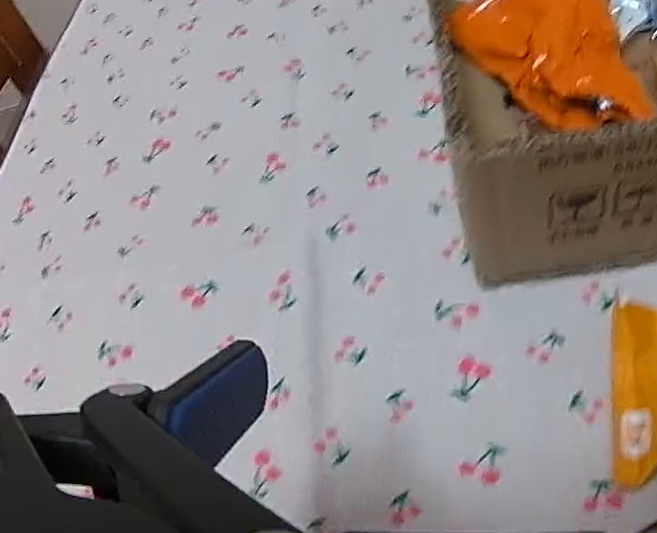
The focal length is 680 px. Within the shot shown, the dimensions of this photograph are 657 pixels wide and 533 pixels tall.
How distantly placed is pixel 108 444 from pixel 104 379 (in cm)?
20.7

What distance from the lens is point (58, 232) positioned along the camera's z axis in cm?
33.7

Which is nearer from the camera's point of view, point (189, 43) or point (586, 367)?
point (586, 367)

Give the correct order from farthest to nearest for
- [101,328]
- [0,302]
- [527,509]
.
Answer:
[0,302] > [101,328] > [527,509]

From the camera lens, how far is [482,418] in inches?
9.10

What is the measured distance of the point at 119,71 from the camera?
412 mm

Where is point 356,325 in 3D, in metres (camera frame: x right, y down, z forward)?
(0.011, 0.023, 0.266)

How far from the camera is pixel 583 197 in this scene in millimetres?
215

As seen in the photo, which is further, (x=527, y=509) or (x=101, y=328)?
(x=101, y=328)

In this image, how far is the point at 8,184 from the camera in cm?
37.2

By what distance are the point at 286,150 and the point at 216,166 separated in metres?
0.038

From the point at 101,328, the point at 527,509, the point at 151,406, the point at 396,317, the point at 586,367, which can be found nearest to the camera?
the point at 151,406

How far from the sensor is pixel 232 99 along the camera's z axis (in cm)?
36.7

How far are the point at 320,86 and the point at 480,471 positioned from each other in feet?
0.725

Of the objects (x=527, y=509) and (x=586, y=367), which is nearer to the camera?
(x=527, y=509)

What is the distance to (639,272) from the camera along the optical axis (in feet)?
0.811

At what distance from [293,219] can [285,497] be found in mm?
126

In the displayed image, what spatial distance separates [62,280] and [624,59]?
0.963 feet

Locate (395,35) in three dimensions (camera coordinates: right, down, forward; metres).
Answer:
(0.036, -0.131, 0.368)

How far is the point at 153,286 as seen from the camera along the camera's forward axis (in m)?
0.301

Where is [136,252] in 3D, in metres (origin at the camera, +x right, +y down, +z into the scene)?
(-0.093, -0.005, 0.315)

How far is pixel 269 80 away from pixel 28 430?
30.5cm

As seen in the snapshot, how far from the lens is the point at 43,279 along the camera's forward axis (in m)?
0.320
